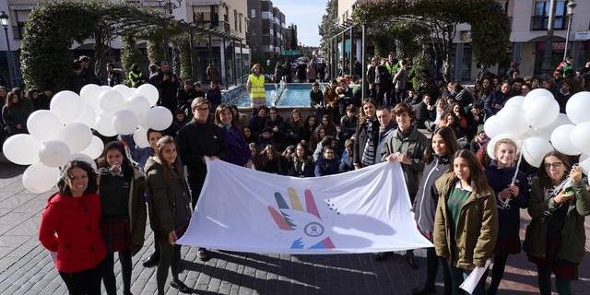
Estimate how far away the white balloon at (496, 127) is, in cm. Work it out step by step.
Edge pixels: (493, 115), (493, 137)
True size: about 21.3 cm
Size in pixels = 137 - 115 = 22 px
Focal length: about 440 px
Distance from the camera = focal length * true size / size in pixels = 440 * 21.3 / 22 = 426.0 cm
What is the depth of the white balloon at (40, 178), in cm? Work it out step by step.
Edge pixels: (21, 177), (59, 177)
True size: about 33.1 cm
Size in pixels = 59 - 21 = 38 px
Distance from the camera = focal length * true size / size in pixels = 440 * 33.1 / 38 = 383.3 cm
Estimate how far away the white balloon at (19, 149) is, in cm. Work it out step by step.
Edge pixels: (2, 145), (40, 145)
True size: about 32.9 cm
Size in pixels = 40 - 2 = 38 px
Distance from the camera = focal length * true size / size in pixels = 440 * 32.9 / 38 = 380.9 cm
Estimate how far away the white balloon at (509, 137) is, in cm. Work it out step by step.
Edge pixels: (486, 148), (522, 141)
True size: about 33.7 cm
Size in pixels = sqrt((522 - 486)^2 + (148 - 141)^2) = 37 px
Distance from the camera = focal length * true size / size in pixels = 440 * 33.7 / 37 = 400.8 cm
